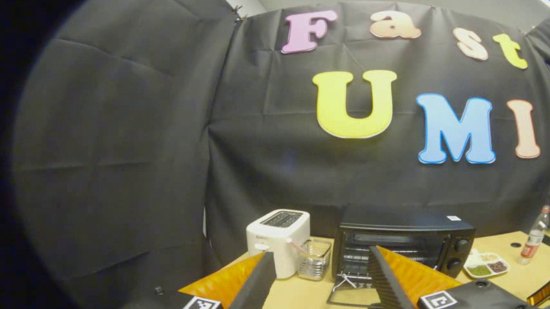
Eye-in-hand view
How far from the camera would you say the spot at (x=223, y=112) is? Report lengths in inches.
41.0 in
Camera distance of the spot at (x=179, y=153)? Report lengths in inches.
31.5 in
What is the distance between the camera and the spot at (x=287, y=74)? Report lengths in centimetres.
93.7 cm
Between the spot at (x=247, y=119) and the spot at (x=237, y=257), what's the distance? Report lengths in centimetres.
80.9 cm
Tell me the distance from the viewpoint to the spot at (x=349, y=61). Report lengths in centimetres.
82.0 cm
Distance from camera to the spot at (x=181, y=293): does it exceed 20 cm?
no
